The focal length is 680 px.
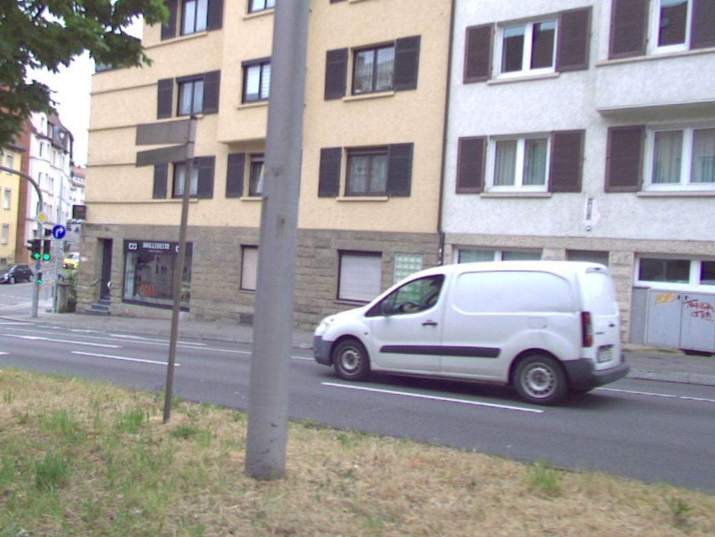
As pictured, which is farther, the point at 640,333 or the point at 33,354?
the point at 33,354

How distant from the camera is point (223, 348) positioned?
1606 cm

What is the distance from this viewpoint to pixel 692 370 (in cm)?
793

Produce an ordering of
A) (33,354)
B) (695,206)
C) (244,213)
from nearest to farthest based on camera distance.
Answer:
(33,354)
(695,206)
(244,213)

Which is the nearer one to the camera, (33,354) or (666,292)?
(666,292)

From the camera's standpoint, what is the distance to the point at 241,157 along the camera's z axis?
76.5 ft

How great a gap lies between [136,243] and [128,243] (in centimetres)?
33

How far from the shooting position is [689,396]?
8.04 metres

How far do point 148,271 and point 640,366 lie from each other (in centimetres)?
2618

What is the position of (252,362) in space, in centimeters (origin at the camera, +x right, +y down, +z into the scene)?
(-191, 165, 1219)

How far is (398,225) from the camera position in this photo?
20.0 m

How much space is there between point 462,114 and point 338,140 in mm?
3982

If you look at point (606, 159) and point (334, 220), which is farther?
point (334, 220)

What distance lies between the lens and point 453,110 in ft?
63.4

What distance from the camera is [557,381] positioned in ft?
28.3

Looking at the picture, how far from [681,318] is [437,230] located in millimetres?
11564

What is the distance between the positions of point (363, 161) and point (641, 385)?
1420 centimetres

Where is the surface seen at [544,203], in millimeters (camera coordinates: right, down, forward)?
(4590, -1596, 17974)

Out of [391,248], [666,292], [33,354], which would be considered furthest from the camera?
[391,248]

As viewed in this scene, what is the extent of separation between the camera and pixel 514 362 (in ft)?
29.2

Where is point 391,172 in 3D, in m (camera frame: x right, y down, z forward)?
(0.91, -2.71, 20.12)

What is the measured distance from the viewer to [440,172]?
19435 mm

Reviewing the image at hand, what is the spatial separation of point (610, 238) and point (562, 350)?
934cm
